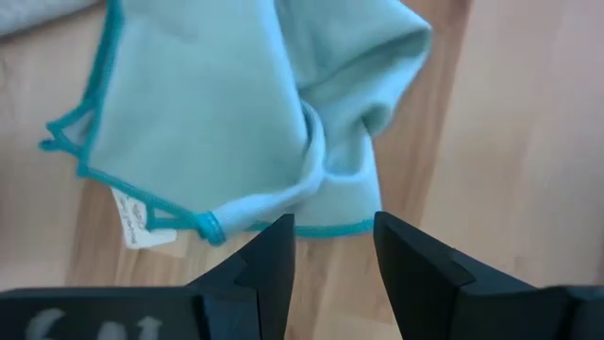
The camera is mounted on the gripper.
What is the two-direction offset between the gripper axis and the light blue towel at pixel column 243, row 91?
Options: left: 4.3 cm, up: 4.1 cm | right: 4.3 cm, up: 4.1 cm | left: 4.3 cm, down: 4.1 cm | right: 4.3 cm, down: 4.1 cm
left: 4.3 cm, up: 4.1 cm
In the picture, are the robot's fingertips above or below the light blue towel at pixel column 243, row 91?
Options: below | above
below
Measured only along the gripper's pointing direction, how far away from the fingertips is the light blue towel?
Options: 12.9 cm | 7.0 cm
7.0 cm
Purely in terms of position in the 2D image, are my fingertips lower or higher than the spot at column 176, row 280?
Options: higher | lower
higher
